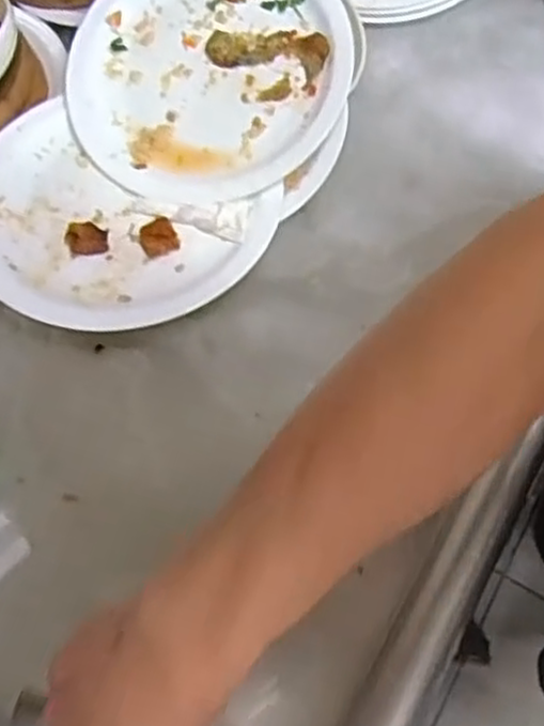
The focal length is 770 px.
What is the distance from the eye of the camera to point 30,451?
0.611 metres

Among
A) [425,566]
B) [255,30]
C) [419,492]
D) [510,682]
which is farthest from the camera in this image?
[510,682]

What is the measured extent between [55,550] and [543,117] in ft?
1.608

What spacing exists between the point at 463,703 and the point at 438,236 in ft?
3.060

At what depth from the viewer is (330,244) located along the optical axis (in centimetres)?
59.7

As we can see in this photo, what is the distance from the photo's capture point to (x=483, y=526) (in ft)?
1.529

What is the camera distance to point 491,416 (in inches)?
12.25

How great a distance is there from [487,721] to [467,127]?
3.267 ft

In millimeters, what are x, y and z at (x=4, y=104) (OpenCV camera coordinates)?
(-208, -208, 634)

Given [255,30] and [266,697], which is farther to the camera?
[255,30]

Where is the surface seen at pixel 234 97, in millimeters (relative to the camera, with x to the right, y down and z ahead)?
(-30, -217, 621)

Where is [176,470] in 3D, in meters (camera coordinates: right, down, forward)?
(-0.061, 0.071, 0.572)

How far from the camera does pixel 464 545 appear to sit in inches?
18.67

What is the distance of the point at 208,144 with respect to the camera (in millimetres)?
623

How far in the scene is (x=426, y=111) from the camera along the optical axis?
24.41 inches

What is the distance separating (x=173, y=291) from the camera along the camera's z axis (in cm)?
58.3

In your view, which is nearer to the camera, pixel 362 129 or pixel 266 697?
pixel 266 697

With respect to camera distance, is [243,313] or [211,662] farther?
[243,313]

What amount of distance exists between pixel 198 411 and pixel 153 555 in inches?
3.90

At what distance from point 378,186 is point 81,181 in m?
0.234

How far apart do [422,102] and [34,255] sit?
1.078ft

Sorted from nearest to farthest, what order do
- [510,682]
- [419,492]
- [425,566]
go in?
[419,492] < [425,566] < [510,682]

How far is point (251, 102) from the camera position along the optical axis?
616 mm
